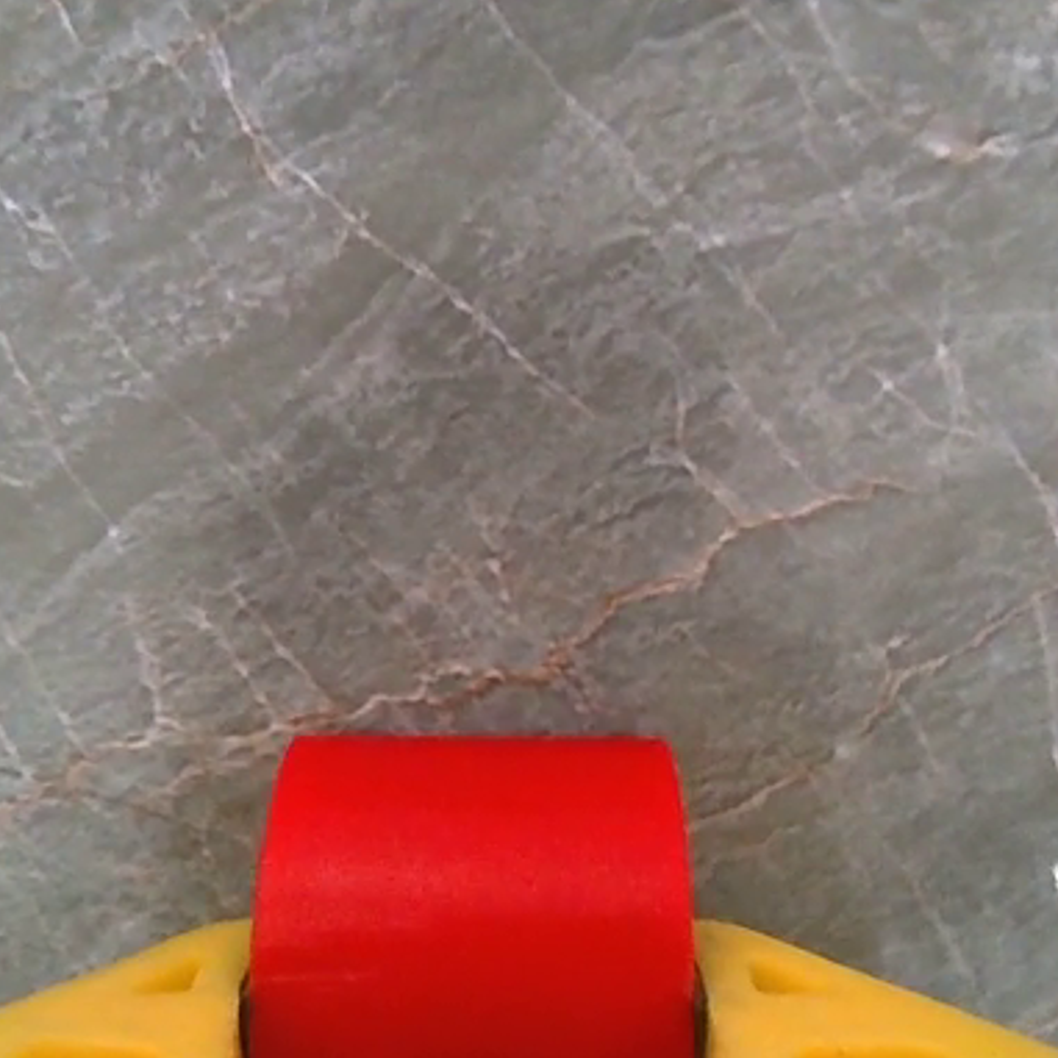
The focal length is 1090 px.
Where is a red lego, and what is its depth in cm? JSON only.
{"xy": [473, 942], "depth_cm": 7.5}
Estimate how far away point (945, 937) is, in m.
0.094
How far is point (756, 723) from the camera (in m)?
0.092
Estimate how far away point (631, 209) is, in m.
0.085
